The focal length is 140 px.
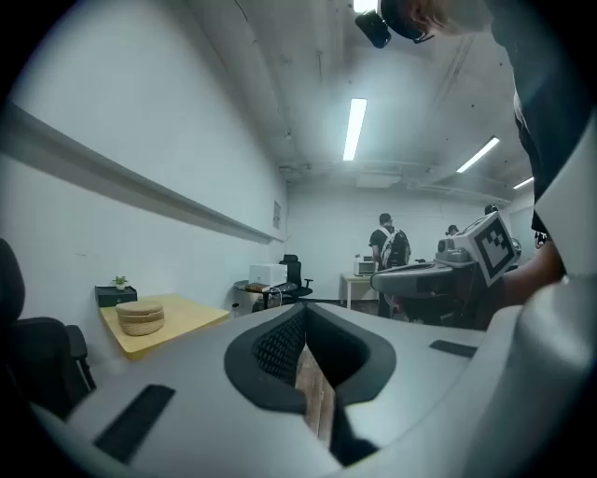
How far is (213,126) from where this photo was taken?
1030mm

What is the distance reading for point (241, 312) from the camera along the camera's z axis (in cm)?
181.9

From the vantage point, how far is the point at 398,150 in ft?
7.687

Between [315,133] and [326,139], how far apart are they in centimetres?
24.7

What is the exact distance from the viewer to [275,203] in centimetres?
286.7

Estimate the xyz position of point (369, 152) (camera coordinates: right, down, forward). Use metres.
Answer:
(1.460, -1.804, 2.543)

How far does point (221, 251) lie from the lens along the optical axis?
1.521 meters

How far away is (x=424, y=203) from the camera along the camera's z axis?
318.7cm

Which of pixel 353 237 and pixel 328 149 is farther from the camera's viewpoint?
pixel 353 237

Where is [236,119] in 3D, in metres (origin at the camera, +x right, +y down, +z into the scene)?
(-0.801, -1.469, 1.360)

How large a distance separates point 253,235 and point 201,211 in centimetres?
109.1

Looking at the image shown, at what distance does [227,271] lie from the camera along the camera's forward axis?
5.268 ft

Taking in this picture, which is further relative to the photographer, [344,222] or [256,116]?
[344,222]

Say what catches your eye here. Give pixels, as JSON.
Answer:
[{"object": "box", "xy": [141, 316]}]

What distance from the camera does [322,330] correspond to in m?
0.083

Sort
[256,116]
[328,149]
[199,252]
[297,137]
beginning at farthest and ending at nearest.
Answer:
[328,149] > [297,137] > [256,116] > [199,252]

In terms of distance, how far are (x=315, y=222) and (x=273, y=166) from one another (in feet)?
5.505

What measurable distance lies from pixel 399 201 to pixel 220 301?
14.590 ft
